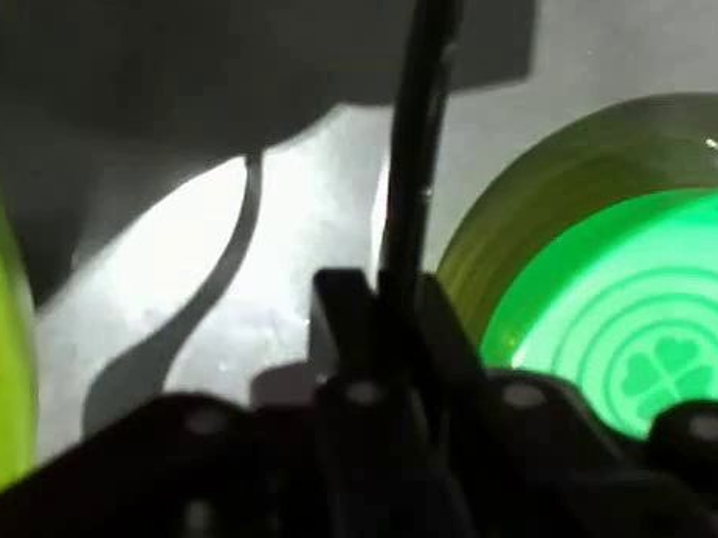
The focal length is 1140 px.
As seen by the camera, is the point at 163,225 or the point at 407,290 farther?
the point at 163,225

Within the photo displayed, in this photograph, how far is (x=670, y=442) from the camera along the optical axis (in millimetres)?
129

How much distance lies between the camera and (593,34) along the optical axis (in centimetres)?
28.1

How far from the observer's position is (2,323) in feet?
0.647

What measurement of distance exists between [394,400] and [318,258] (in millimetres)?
157

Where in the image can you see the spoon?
(447,6)

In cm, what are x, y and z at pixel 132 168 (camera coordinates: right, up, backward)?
(-5.5, 2.4, -27.0)

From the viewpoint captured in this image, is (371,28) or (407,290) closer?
(407,290)

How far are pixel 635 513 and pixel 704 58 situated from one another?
206 millimetres

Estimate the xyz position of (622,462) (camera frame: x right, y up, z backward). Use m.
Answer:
(0.025, -0.019, -0.118)

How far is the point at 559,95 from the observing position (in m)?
0.284

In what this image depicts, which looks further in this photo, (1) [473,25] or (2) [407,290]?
(1) [473,25]

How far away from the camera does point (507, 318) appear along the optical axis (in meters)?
0.278

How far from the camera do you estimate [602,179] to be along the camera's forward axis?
0.957 feet

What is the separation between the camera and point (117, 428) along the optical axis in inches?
4.62

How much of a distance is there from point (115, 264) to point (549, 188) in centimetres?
10.9

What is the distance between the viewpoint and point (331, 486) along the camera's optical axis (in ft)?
0.344

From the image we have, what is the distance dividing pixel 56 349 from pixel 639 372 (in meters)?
0.146
